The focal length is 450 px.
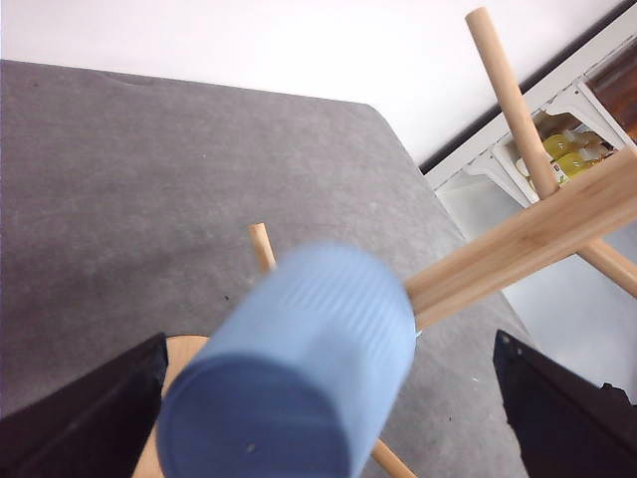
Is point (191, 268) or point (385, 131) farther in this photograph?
point (385, 131)

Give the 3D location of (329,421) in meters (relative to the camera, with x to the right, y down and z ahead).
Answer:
(0.000, 0.046, 0.114)

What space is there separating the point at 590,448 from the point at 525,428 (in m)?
0.023

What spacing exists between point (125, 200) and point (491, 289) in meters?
0.365

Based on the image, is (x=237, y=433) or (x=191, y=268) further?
(x=191, y=268)

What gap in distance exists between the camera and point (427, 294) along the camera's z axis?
0.196 m

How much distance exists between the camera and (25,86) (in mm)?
432

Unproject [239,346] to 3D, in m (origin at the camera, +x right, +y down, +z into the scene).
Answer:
(-0.023, 0.027, 0.114)

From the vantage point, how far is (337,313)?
0.136m

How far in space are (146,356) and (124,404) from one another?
0.013 meters

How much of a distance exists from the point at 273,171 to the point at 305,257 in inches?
18.51

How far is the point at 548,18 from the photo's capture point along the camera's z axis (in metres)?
1.094

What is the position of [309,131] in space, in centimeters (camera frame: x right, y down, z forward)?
(-3.7, -17.5, 74.2)

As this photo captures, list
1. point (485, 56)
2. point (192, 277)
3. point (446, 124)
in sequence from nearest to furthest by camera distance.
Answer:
1. point (485, 56)
2. point (192, 277)
3. point (446, 124)

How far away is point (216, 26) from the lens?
551 millimetres

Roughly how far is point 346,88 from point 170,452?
2.669 feet

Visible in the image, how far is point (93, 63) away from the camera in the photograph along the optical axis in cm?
49.5

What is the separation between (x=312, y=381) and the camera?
4.42 inches

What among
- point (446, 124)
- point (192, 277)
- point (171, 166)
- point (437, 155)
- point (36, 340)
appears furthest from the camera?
point (437, 155)

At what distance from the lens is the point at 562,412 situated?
0.090 meters

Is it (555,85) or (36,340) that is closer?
(36,340)

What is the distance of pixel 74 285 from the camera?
0.362 m

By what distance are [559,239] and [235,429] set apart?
0.135m
